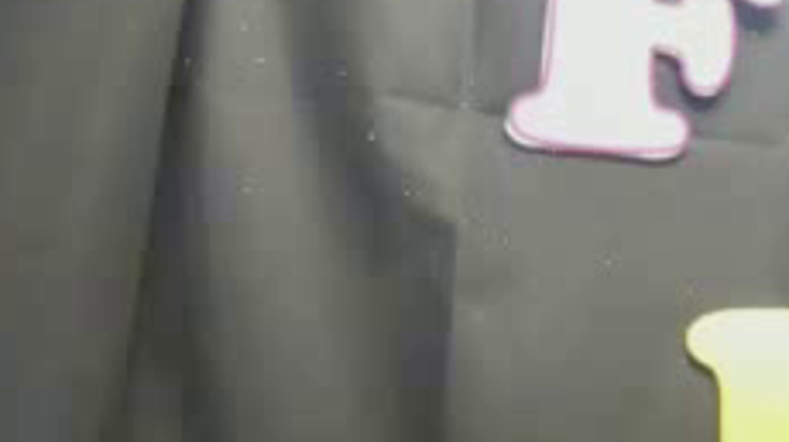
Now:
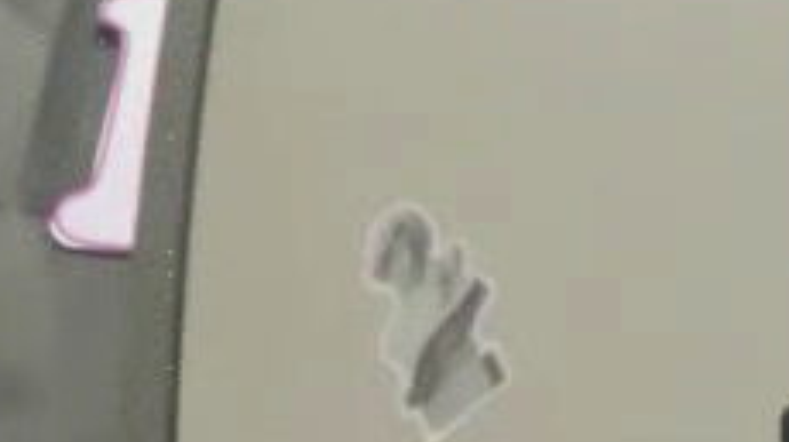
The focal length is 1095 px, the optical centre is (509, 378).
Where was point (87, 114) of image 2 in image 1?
[526, 21]
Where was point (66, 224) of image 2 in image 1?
[521, 124]
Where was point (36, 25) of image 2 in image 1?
out of view
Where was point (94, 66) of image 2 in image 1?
out of view
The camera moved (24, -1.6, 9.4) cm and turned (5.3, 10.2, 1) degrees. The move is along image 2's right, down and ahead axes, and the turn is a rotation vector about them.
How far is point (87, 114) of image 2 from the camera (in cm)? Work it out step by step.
In image 1: (526, 21)
Lens distortion: too large to triangulate
Depth by eye ≈ 102.0 cm
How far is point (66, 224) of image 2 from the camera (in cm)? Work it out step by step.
In image 1: (521, 124)
Lens distortion: too large to triangulate
Depth by eye ≈ 96.5 cm
